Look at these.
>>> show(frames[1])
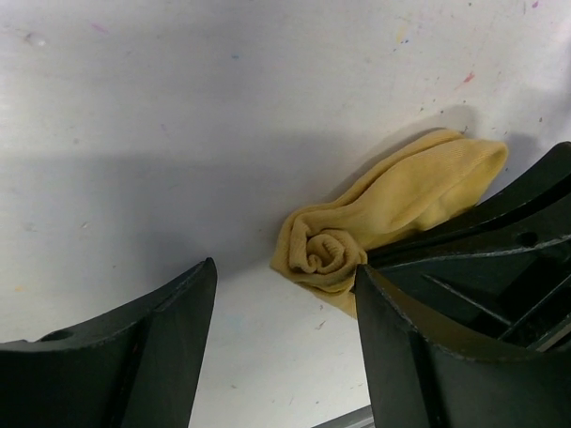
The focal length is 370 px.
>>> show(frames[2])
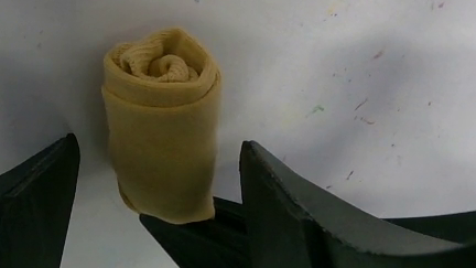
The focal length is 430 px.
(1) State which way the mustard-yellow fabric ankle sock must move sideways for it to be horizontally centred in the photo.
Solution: Right.
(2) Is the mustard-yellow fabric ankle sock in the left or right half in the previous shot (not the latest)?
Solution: Right.
